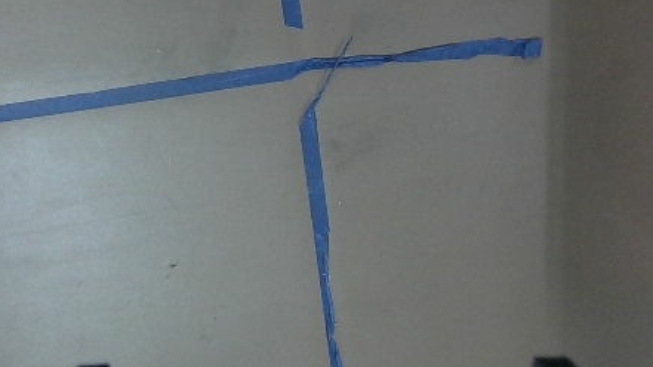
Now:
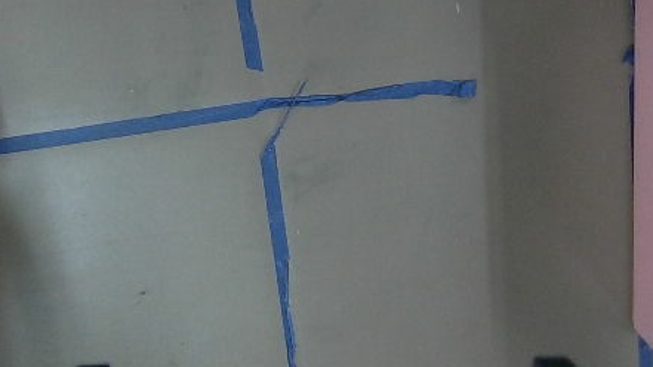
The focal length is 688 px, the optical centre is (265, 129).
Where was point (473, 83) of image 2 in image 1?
[538, 42]
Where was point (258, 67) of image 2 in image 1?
[298, 24]
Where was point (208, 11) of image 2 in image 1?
out of view
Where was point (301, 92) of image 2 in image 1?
[345, 52]
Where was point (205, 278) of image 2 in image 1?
[239, 252]
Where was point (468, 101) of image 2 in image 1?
[532, 62]
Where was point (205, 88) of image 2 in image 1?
[238, 47]
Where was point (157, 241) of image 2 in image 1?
[188, 213]
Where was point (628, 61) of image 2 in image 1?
out of view
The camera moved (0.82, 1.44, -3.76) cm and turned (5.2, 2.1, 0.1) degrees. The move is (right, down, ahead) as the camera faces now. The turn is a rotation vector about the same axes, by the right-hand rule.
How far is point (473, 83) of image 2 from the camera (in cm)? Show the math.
Match in image 1: (538, 42)
Lens distortion: small
With the camera's turn undone = (538, 42) rotated by (-5.2, -2.1, -0.1) degrees = (507, 105)
Shift in x = 507 - 473 = 34 px
Pixels from centre = 507 - 265 = 242 px
Depth = (focal length * move right - pixels from centre * move ahead) / shift = (688 * 0.82 - 242 * (-3.76)) / 34 = (564.16 - (-909.92)) / 34 = 1474.08 / 34 = 43.4 cm
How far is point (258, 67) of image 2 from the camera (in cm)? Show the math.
Match in image 1: (298, 24)
Lens distortion: small
With the camera's turn undone = (298, 24) rotated by (-5.2, -2.1, -0.1) degrees = (272, 87)
Shift in y = 87 - 67 = 20 px
Pixels from centre = 87 - 129 = -42 px
Depth = (focal length * move down - pixels from centre * move ahead) / shift = (688 * 1.44 - (-42) * (-3.76)) / 20 = (990.72 - 157.92) / 20 = 832.8 / 20 = 41.6 cm
